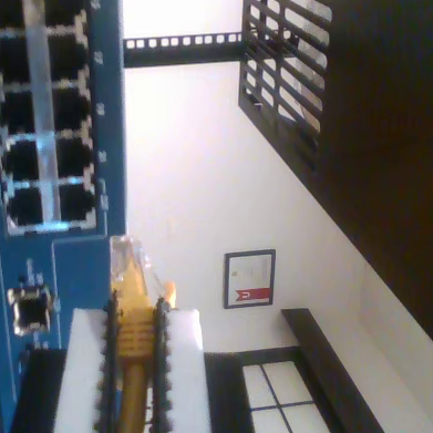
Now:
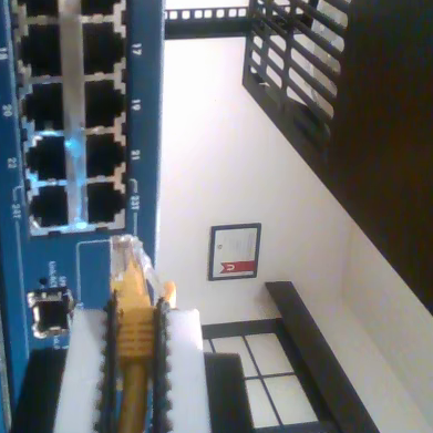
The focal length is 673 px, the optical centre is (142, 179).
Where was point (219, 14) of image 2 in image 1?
[219, 40]
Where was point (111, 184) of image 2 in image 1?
[81, 185]
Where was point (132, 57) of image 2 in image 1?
[94, 65]
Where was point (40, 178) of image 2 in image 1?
[15, 180]
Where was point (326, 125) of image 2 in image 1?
[315, 141]
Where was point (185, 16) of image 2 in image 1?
[186, 42]
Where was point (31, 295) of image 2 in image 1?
[11, 292]
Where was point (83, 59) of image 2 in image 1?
[49, 67]
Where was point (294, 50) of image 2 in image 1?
[283, 69]
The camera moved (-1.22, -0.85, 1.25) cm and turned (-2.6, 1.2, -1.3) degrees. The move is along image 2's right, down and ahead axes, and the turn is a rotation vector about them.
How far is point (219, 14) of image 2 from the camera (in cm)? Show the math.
Same point in image 1: (219, 40)
Lens distortion: small
Corrected for the turn = (219, 40) rotated by (2.6, -1.2, 1.3) degrees = (209, 10)
Shift in x = 209 − 219 = -10 px
Pixels from centre = 209 − 142 = 67 px
Depth = (focal length × move right − pixels from centre × move ahead) ÷ shift = (673 × (-1.22) − 67 × 1.25) ÷ (-10) = (-821.06 − 83.75) ÷ (-10) = -904.81 ÷ (-10) = 90.5 cm
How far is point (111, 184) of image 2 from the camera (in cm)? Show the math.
Same point in image 1: (81, 185)
Lens distortion: small
Corrected for the turn = (81, 185) rotated by (2.6, -1.2, 1.3) degrees = (67, 153)
Shift in x = 67 − 111 = -44 px
Pixels from centre = 67 − 142 = -75 px
Depth = (focal length × move right − pixels from centre × move ahead) ÷ shift = (673 × (-1.22) − (-75) × 1.25) ÷ (-44) = (-821.06 − (-93.75)) ÷ (-44) = -727.31 ÷ (-44) = 16.5 cm
